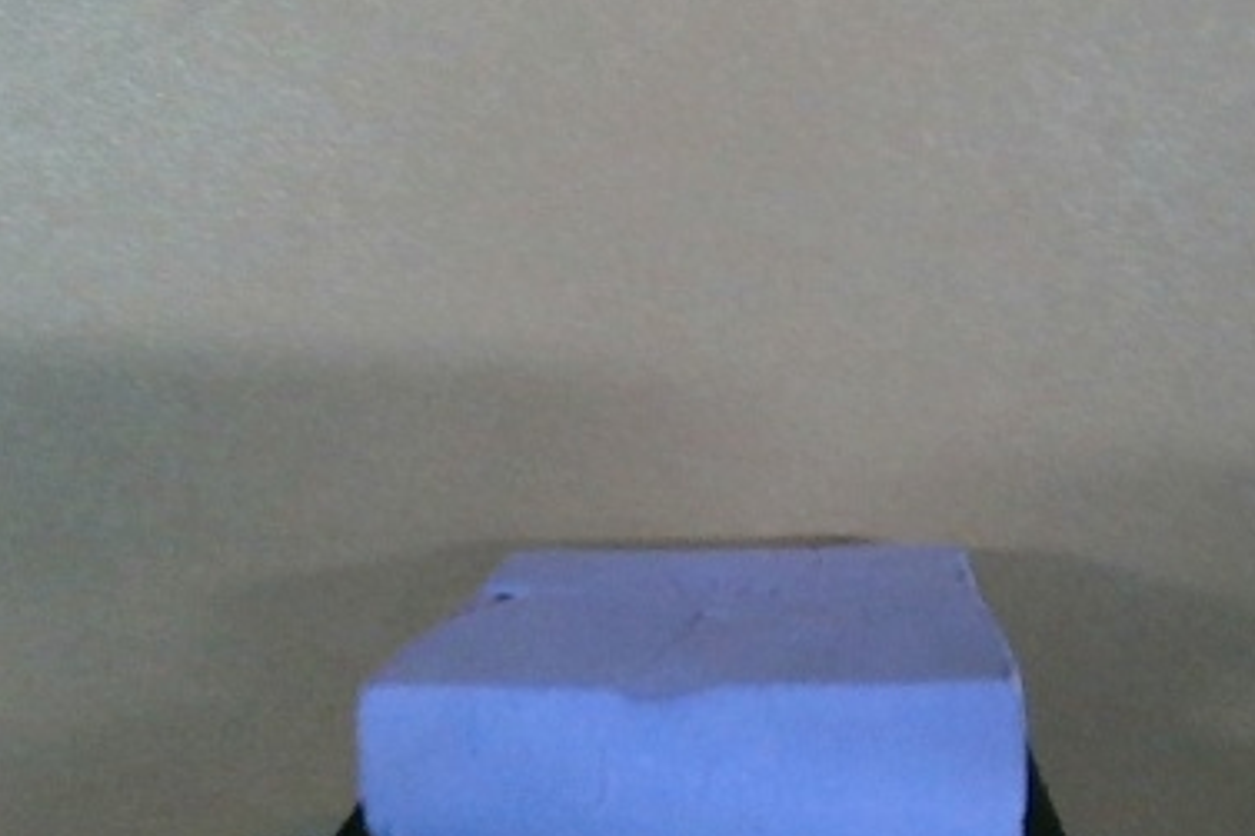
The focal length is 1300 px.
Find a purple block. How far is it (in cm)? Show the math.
Pixel: (697, 797)
Edges: (367, 821), (1020, 821)
Size in the image = 1020 - 367 = 653 px
Real size: about 5.8 cm
Distance = focal length * real size / size in the image = 1300 * 5.8 / 653 = 11.5 cm
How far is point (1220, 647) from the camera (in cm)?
19.0
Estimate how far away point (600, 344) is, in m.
0.188
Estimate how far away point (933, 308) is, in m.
0.189
